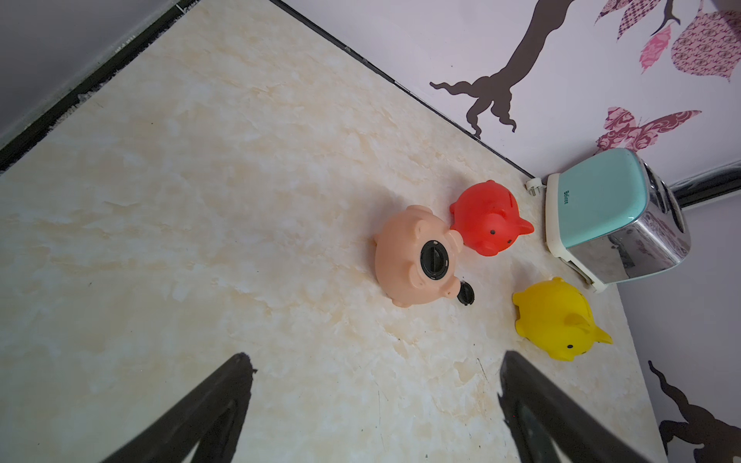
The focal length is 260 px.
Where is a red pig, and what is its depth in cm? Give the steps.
Pixel: (489, 218)
Edge pixels: (467, 188), (505, 248)
Apparent size = sqrt((505 - 467)^2 + (248 - 188)^2) = 71 px
True size ≈ 11.1 cm
Depth = focal length * true size / apparent size = 260 * 11.1 / 71 = 40.6 cm
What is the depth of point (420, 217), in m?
0.316
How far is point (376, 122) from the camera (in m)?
0.488
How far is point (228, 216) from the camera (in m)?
0.306
